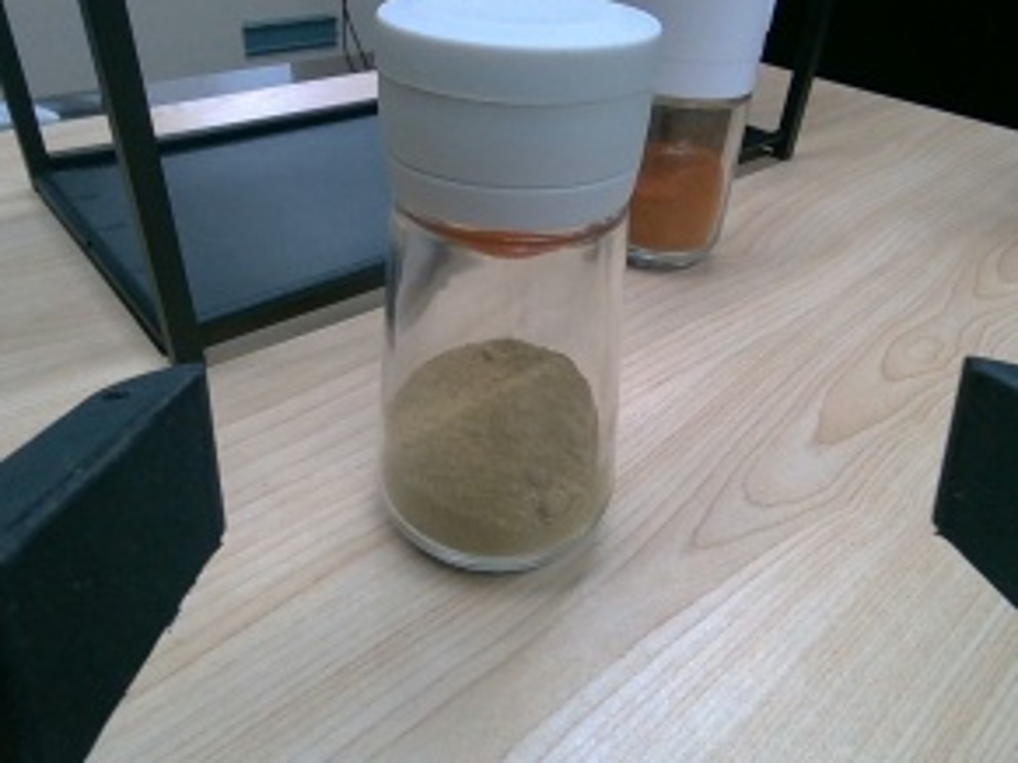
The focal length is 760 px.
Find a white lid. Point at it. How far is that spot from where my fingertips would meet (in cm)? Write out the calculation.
Where the fingertips would meet: at (561, 394), depth ≈ 11.4 cm
White lid: at (515, 64), depth ≈ 13.9 cm
Forward = object depth − fingertip depth = 13.9 − 11.4 = 2.5 cm
Right of the fingertips ≈ -0.6 cm
Down from the fingertips ≈ -5.9 cm
Total distance = √(forward² + right² + down²) = √(2.5² + (-0.6)² + (-5.9)²) = 6.4 cm
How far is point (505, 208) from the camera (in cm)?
15.5
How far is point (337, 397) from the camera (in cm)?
28.4
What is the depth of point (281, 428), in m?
0.267
